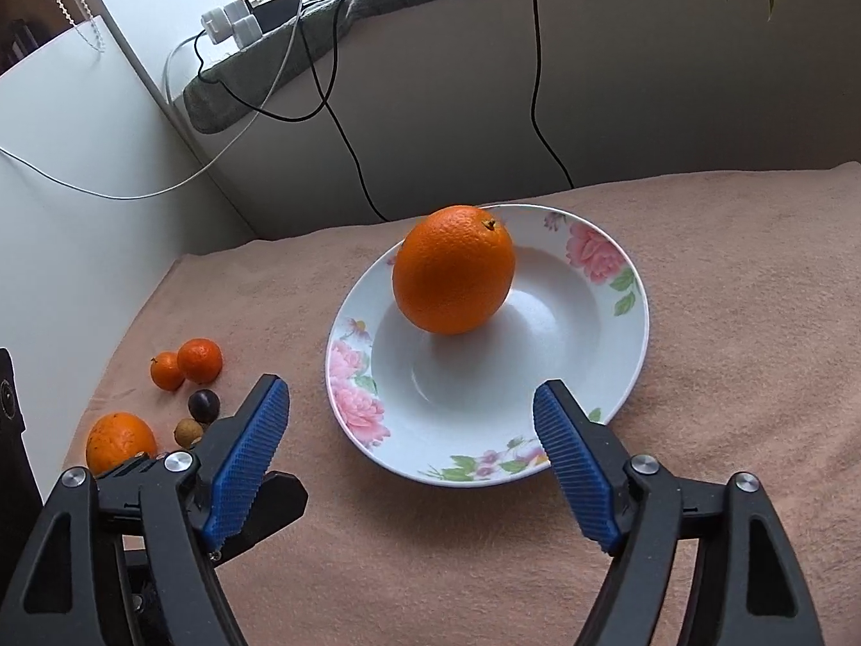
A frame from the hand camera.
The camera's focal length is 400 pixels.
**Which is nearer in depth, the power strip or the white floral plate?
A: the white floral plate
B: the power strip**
A

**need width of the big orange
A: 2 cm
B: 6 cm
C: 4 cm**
B

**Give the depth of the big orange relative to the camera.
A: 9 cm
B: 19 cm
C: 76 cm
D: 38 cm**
B

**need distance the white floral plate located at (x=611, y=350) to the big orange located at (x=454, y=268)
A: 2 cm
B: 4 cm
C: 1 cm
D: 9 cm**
D

